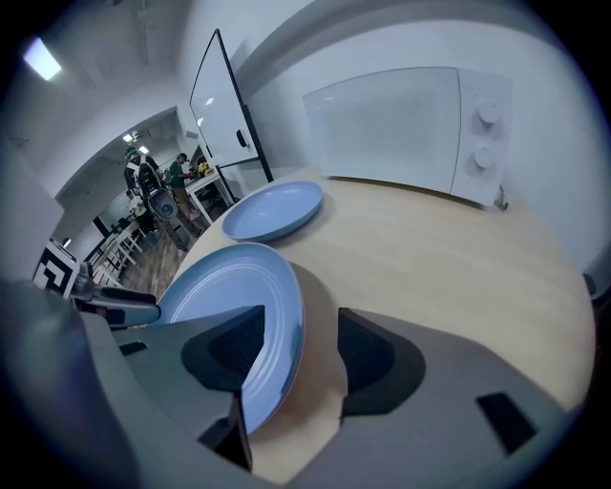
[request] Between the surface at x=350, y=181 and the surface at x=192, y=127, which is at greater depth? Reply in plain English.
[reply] The surface at x=192, y=127 is further.
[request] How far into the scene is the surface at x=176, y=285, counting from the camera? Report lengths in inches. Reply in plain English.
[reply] About 6.1 inches.
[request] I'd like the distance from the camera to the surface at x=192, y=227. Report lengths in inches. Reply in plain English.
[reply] Estimated at 82.4 inches.
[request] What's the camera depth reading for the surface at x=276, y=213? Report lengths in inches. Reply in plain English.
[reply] It's about 13.6 inches away.
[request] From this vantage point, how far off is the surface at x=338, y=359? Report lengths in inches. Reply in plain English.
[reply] The camera is 4.4 inches from the surface at x=338, y=359.
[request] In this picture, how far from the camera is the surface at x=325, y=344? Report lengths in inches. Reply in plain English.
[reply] The camera is 4.9 inches from the surface at x=325, y=344.
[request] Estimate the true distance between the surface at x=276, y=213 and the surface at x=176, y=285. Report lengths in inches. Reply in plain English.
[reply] Somewhere around 10.0 inches.
